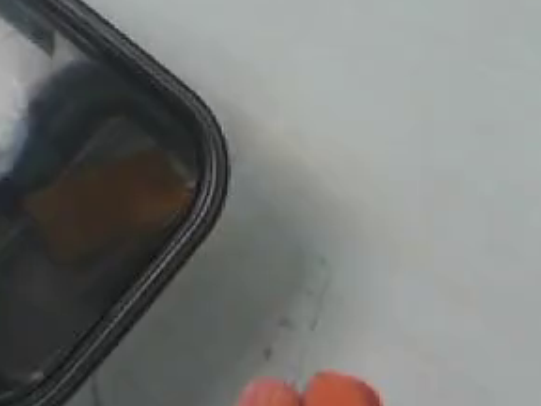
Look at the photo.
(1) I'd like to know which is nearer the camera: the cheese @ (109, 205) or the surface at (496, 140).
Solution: The cheese @ (109, 205).
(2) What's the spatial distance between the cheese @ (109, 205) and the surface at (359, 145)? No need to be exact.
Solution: 12 cm.
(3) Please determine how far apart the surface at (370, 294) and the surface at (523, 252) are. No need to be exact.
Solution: 7 cm.
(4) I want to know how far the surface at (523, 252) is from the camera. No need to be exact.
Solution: 39 cm.
